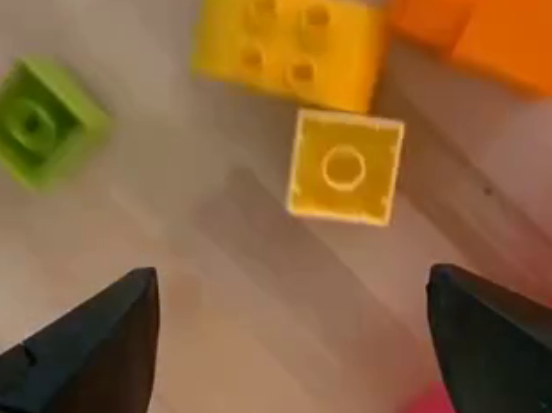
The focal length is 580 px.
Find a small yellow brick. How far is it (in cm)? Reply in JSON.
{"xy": [346, 166], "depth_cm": 17.8}
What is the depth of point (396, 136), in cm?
17.5
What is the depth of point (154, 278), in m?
0.107
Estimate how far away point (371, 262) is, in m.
0.205
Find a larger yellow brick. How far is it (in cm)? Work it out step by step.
Location: (282, 41)
Endpoints: (200, 17), (381, 64)
Size in the image = sqrt((381 - 200)^2 + (64 - 17)^2) = 187 px
Real size: about 5.9 cm
Depth = focal length * real size / size in the image = 580 * 5.9 / 187 = 18.3 cm
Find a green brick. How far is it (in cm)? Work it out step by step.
Location: (40, 118)
Endpoints: (2, 82), (78, 162)
Size in the image = sqrt((78 - 2)^2 + (162 - 82)^2) = 110 px
Real size: about 3.5 cm
Depth = focal length * real size / size in the image = 580 * 3.5 / 110 = 18.5 cm
